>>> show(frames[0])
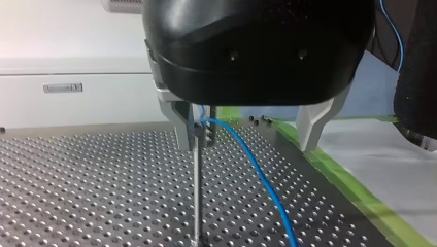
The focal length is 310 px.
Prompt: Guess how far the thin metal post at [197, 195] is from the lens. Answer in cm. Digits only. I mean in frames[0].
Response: 29.5

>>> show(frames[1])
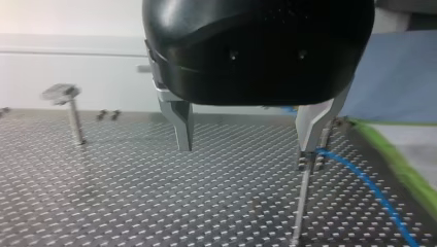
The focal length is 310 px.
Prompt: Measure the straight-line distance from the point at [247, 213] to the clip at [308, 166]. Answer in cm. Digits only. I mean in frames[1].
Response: 13.2

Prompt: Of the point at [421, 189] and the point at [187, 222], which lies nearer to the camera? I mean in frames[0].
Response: point at [187, 222]

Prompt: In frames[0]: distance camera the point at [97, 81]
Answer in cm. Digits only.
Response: 104.6

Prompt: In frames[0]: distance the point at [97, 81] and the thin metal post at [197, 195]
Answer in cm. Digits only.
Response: 87.8

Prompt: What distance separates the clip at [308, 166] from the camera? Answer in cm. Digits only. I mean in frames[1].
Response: 32.7

